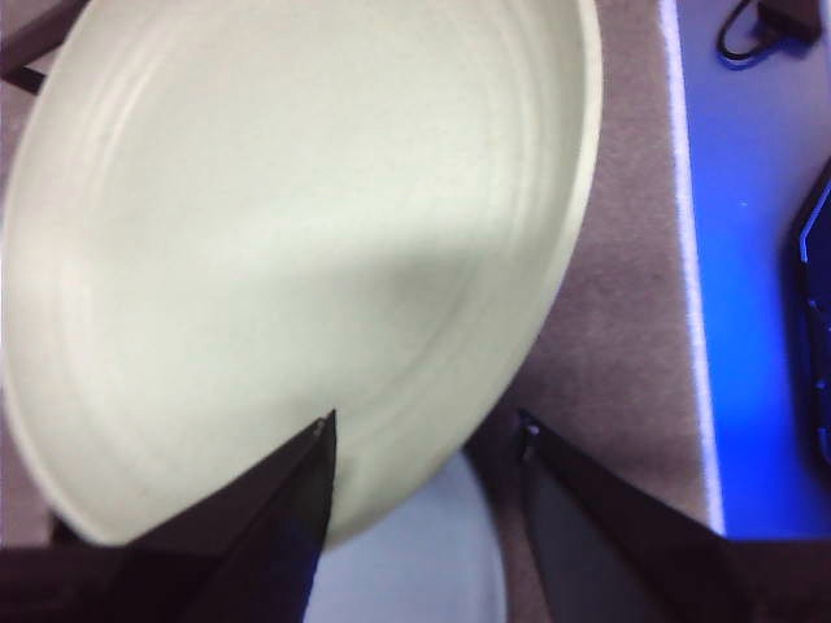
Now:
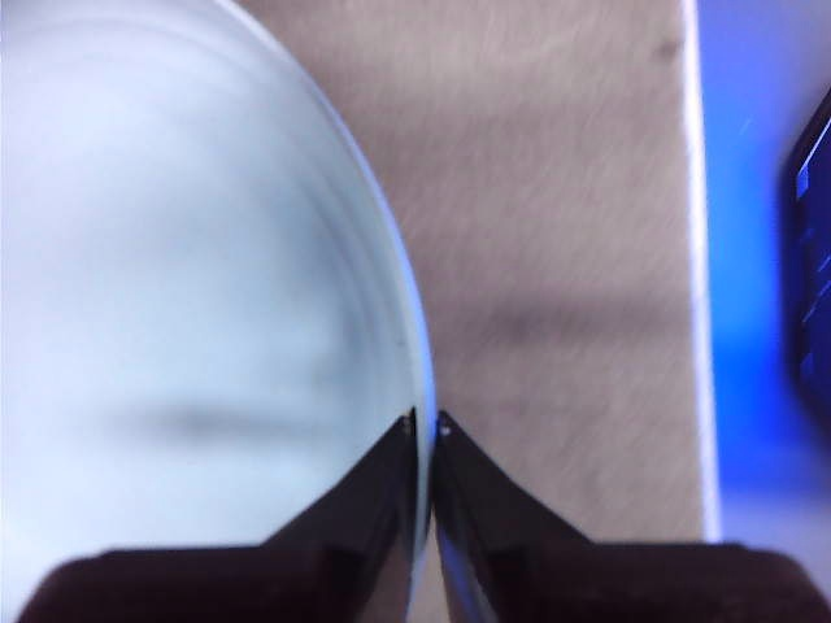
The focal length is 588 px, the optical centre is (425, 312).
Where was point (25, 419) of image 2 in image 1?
out of view
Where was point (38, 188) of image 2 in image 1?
out of view
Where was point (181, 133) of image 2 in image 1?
out of view
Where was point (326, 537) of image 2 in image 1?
on the gripper
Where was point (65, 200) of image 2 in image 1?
out of view
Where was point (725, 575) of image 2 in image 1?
on the gripper
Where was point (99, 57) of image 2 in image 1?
out of view
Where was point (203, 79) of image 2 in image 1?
out of view
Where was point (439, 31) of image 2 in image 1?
out of view
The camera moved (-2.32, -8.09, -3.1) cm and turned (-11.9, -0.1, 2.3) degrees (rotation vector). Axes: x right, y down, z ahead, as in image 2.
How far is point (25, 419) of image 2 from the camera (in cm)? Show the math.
Match in image 1: out of view, so can't triangulate
Estimated depth: about 18.5 cm
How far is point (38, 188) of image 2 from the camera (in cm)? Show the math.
Match in image 1: out of view, so can't triangulate
Estimated depth: about 17.6 cm
